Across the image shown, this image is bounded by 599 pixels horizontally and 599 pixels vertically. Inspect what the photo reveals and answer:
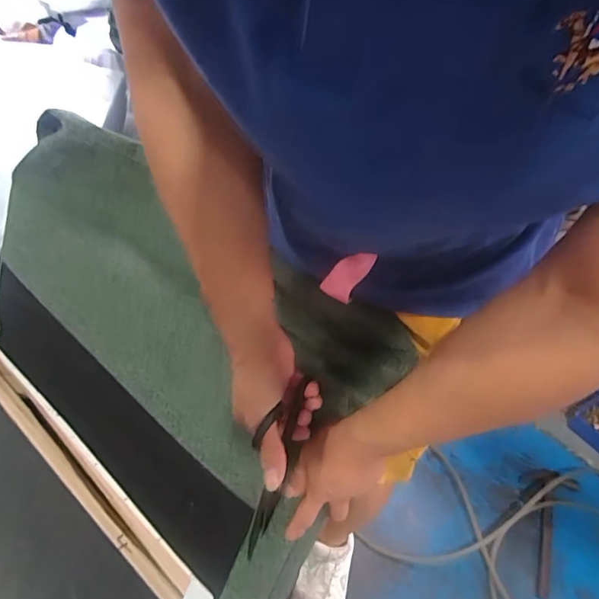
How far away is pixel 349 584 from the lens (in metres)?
0.962

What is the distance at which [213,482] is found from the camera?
1.874ft

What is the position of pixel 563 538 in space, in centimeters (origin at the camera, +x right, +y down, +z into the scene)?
(60.3, 55.0, 108.5)

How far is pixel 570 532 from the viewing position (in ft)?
3.584

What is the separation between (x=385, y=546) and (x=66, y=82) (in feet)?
6.886

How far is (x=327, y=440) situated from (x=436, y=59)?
0.351 meters

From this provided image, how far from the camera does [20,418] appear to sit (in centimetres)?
85.8

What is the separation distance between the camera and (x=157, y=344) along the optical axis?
60.1 cm

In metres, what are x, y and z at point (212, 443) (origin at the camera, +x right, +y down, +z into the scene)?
(-0.106, 0.175, 0.558)

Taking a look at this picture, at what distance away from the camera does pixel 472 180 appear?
0.766 ft

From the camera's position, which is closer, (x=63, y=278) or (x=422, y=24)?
(x=422, y=24)

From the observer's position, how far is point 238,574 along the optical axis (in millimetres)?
552

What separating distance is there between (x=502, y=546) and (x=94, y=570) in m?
0.867

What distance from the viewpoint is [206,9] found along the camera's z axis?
22.9 centimetres

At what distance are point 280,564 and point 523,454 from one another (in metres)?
0.927

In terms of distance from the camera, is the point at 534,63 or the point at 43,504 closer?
the point at 534,63

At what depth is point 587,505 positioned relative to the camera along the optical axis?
1.140m

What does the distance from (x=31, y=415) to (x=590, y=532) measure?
4.063 ft

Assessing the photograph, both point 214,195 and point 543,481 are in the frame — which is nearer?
point 214,195

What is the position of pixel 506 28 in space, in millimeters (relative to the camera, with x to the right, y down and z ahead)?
(78, -102, 190)

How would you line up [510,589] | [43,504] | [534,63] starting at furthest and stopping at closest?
1. [510,589]
2. [43,504]
3. [534,63]

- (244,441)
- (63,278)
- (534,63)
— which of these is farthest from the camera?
(63,278)

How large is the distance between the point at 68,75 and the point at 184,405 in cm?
197.3
